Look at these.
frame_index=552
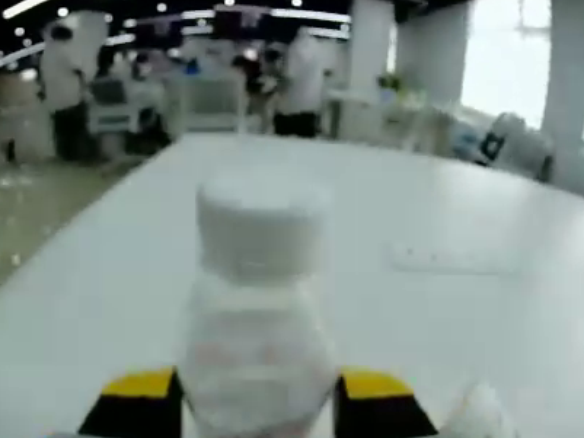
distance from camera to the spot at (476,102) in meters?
3.37 metres
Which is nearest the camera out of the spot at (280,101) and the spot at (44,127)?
the spot at (280,101)
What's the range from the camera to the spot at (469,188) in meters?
0.68 metres
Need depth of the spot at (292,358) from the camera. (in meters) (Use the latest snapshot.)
0.08 metres
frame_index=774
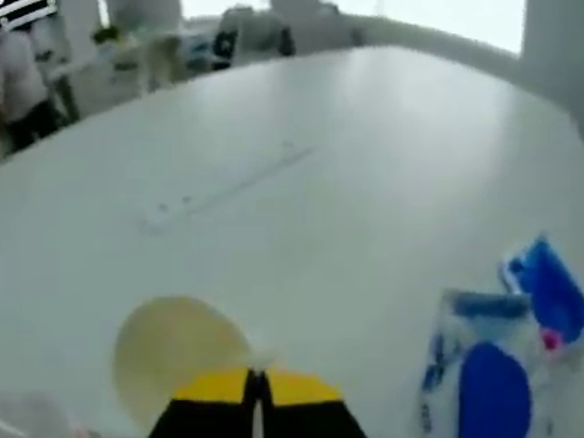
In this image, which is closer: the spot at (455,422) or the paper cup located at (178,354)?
the paper cup located at (178,354)
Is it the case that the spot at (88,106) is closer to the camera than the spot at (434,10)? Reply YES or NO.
NO
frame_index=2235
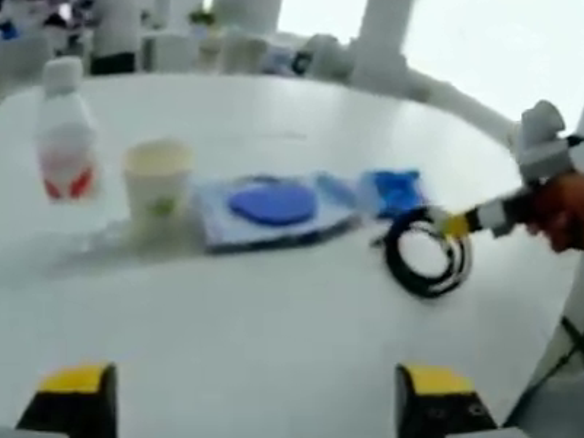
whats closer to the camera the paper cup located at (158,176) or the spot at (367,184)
the paper cup located at (158,176)
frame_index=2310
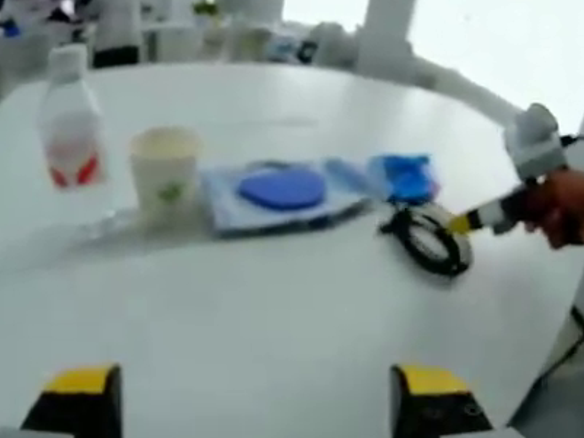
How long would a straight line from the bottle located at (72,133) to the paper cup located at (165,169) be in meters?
0.08 metres
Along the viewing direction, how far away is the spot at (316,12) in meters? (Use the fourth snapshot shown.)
3.36 metres
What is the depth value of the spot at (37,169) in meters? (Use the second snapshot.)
0.48 metres
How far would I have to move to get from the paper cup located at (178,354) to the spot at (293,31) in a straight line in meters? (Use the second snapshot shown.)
1.42 metres
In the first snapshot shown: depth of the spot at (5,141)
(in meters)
2.75 metres
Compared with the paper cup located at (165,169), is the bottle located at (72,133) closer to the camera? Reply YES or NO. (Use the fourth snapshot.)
YES
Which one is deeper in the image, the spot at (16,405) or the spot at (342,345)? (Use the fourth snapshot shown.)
the spot at (342,345)
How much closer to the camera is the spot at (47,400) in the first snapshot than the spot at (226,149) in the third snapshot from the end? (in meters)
0.34 metres
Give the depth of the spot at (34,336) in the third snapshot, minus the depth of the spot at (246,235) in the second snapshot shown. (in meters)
-0.17 metres
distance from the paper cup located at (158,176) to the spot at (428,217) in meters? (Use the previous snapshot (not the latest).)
0.29 metres
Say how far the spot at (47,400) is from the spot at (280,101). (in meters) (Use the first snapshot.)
2.42 metres
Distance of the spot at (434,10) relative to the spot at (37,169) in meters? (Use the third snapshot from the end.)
2.49 metres
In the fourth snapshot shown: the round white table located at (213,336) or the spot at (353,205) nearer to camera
the round white table located at (213,336)
